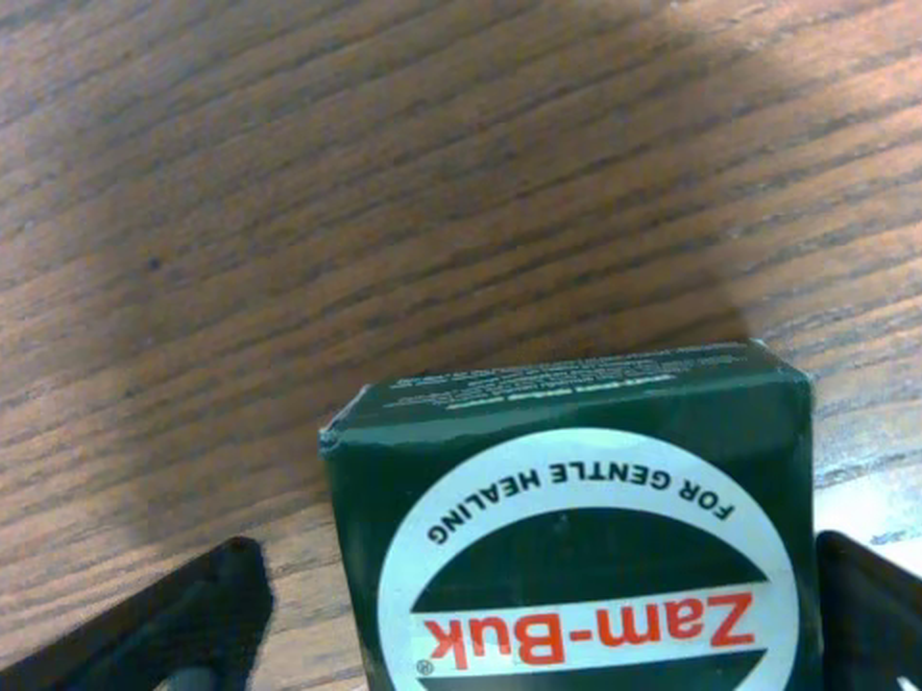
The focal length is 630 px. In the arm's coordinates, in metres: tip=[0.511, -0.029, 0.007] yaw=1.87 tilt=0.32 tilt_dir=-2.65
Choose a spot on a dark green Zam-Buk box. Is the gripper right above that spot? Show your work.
Dark green Zam-Buk box: pixel (575, 496)
Going straight down, the gripper lands at: (517, 567)
Gap right in the picture ≈ 0.009 m
Gap up in the picture ≈ 0.019 m
Picture right, in the arm's axes = (cos(yaw), sin(yaw)) = (cos(1.87), sin(1.87)) = (-0.295, 0.956)
Picture up, in the arm's axes = (-sin(yaw), cos(yaw)) = (-0.956, -0.295)
Move = gap right × picture right + gap up × picture up = 0.009 × (-0.295, 0.956) + 0.019 × (-0.956, -0.295) = (-0.021, 0.003) m
New position = tip + move = (0.511, -0.029) + (-0.021, 0.003) = (0.490, -0.026) m
Length of the move = √((-0.021)² + 0.003²) = 0.021 m
Lined up (within 0.02 m)? 0.021 ≥ 0.02, so no
